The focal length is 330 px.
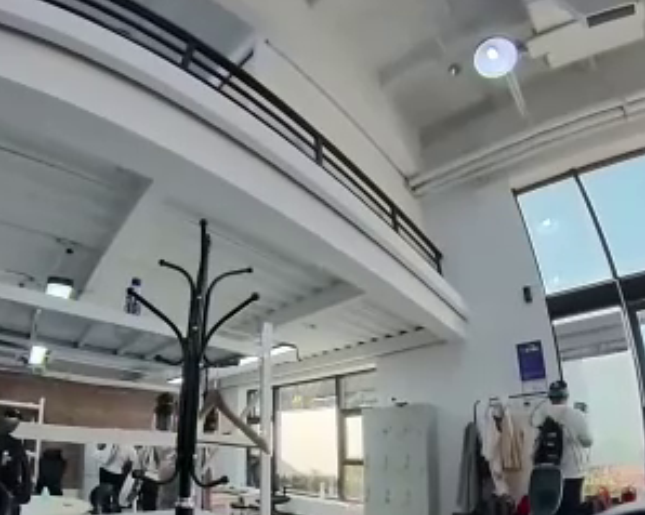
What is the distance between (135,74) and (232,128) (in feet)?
1.724

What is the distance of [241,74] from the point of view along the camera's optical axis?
2.355 metres

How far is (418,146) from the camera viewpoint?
5256 millimetres

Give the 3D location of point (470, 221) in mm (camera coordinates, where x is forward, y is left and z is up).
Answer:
(4593, -2078, 564)

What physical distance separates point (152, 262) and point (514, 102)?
5259mm

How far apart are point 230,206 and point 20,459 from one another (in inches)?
59.94

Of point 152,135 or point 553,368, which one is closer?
point 152,135

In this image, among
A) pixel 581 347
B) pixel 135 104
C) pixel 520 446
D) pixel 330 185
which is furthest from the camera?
pixel 581 347

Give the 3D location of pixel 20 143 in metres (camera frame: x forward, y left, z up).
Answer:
(1.424, 1.606, 0.748)

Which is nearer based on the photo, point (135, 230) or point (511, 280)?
point (135, 230)

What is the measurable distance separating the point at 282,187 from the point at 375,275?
1.005 metres

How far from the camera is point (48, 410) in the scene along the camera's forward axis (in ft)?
12.006

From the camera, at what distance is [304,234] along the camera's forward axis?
201.5cm

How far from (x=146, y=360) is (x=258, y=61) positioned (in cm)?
319.6

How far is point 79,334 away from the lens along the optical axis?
116.6 centimetres

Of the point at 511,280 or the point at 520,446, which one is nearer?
the point at 520,446

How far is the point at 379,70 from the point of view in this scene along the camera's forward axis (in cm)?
465.9

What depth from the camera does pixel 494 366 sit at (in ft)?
11.850

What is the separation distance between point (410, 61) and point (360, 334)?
3.849 m

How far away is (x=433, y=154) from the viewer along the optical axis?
16.711ft

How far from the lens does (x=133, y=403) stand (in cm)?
462.3

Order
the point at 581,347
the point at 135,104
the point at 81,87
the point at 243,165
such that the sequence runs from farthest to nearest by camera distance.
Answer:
the point at 581,347, the point at 243,165, the point at 135,104, the point at 81,87

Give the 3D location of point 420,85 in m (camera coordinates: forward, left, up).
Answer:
(4.590, -1.377, 2.464)
